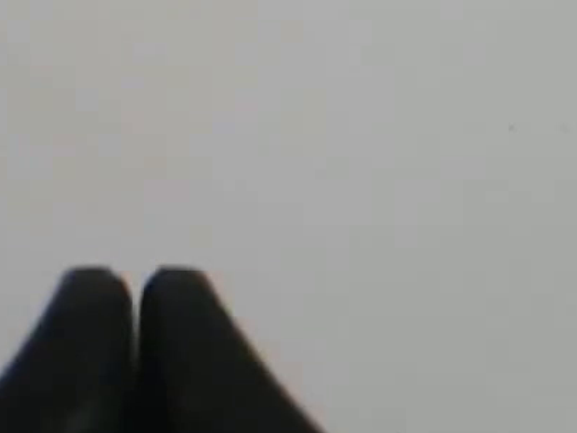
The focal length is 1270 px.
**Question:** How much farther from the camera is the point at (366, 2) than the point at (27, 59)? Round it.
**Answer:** The difference in camera distance, the point at (366, 2) minus the point at (27, 59), is 0.08 m.

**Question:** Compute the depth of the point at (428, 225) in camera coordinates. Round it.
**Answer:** In camera coordinates, the point at (428, 225) has a depth of 0.42 m.

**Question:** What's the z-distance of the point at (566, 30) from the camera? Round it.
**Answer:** The camera is separated from the point at (566, 30) by 0.53 m.

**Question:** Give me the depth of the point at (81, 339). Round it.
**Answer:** Judging by eye, the point at (81, 339) is 0.10 m from the camera.

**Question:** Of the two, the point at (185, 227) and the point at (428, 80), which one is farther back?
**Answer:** Of the point at (185, 227) and the point at (428, 80), the more remote from the camera is the point at (428, 80).

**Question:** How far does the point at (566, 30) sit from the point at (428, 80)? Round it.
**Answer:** A straight line from the point at (428, 80) to the point at (566, 30) would be 0.08 m long.

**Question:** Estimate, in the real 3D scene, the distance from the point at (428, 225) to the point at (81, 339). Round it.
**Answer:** The real-world distance between the point at (428, 225) and the point at (81, 339) is approximately 0.32 m.

